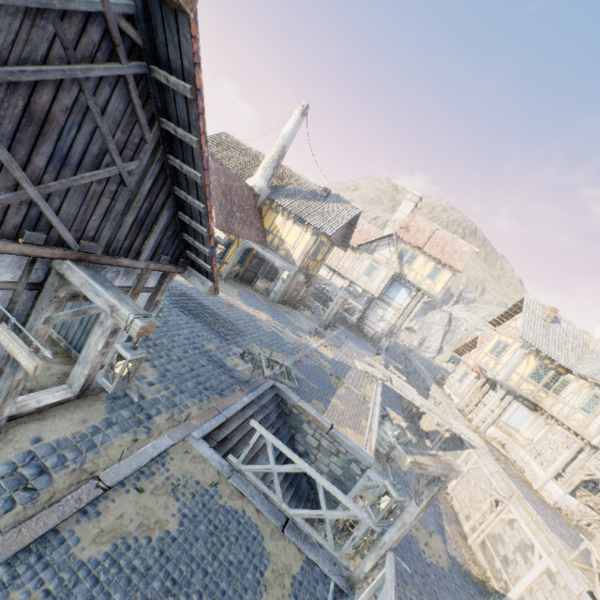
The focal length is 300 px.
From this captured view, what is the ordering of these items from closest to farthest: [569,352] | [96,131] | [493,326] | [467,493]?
[96,131], [467,493], [569,352], [493,326]

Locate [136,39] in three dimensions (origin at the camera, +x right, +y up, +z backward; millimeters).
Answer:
(-1575, 2505, -2889)

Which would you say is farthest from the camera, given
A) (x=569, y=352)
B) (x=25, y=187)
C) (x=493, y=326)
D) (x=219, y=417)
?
(x=493, y=326)

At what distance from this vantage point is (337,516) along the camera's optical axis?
217 inches

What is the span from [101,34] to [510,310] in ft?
87.7

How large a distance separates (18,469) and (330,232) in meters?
17.7

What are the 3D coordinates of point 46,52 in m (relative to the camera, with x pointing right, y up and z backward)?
(-2.08, 2.02, -2.46)

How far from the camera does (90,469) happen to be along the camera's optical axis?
4.65 metres

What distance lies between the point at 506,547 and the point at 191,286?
18.5 metres

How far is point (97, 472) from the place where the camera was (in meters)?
4.66

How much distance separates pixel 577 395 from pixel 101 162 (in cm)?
2502

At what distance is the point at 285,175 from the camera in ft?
74.9

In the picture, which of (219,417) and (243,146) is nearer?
(219,417)

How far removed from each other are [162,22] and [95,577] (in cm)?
606

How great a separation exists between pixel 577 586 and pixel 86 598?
15181mm

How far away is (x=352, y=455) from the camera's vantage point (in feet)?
32.4

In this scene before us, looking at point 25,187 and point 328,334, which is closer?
point 25,187

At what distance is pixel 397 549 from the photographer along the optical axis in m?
11.7

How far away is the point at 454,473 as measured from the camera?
475 centimetres

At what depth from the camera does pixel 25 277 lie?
357 centimetres

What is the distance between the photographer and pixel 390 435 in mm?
16906

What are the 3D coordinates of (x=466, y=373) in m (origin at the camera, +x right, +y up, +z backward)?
(15.34, -6.78, -27.66)

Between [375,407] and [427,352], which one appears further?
[427,352]
